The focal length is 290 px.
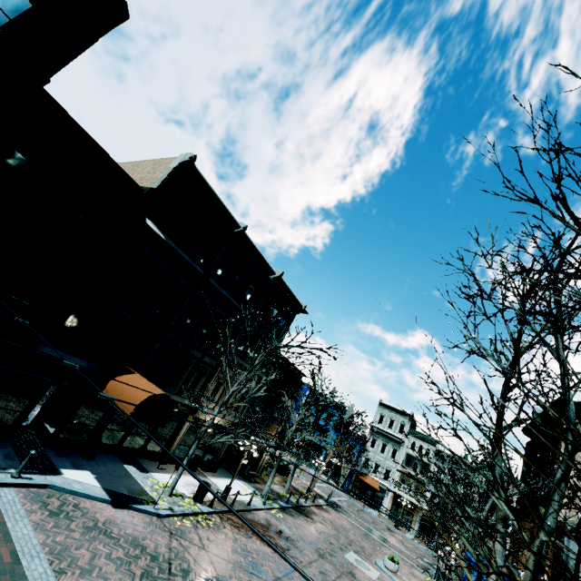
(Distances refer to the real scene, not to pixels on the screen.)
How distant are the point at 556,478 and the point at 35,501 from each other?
15.7 meters

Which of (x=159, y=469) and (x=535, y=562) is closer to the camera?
(x=535, y=562)

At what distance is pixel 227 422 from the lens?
2105 centimetres

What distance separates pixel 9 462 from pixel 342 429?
2696cm

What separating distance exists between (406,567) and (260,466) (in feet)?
45.4

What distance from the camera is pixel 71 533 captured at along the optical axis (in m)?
8.90

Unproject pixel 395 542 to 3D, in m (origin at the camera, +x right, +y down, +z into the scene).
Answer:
(10.65, 25.58, 29.50)

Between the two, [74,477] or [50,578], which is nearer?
[50,578]

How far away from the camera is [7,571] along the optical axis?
22.4 ft

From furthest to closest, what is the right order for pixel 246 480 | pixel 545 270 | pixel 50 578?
1. pixel 246 480
2. pixel 50 578
3. pixel 545 270

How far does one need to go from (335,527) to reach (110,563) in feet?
68.2

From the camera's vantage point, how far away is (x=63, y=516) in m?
9.37

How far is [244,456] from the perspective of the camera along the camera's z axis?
1719cm

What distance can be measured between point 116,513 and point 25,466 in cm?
369

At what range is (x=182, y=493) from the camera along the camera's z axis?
48.9ft

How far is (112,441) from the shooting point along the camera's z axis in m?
15.0

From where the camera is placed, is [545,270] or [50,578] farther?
[50,578]

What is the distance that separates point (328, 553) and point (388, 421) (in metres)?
31.4

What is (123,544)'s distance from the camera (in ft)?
31.5

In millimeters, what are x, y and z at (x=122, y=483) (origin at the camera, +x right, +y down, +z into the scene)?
(-7459, 8545, 12867)

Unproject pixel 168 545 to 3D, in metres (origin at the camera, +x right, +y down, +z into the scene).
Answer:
(-4.52, 9.42, 10.74)

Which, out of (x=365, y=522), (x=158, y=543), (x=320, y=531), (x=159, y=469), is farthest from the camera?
(x=365, y=522)

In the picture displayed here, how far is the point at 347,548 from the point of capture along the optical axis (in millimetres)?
20344
